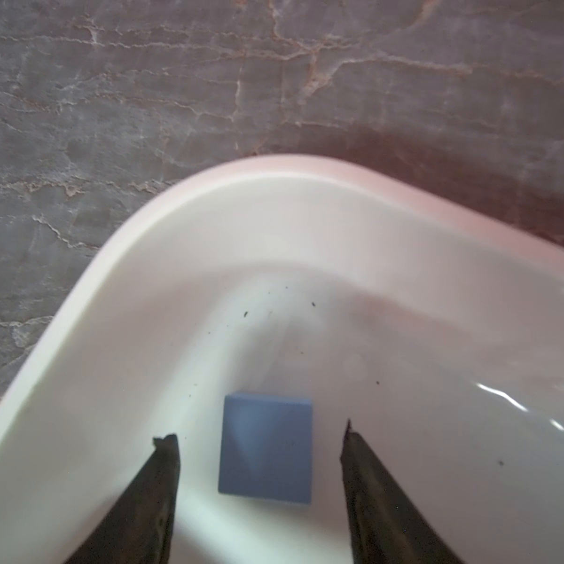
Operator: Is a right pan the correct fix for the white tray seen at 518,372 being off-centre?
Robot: yes
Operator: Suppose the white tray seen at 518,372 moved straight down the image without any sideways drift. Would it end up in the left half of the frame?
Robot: no
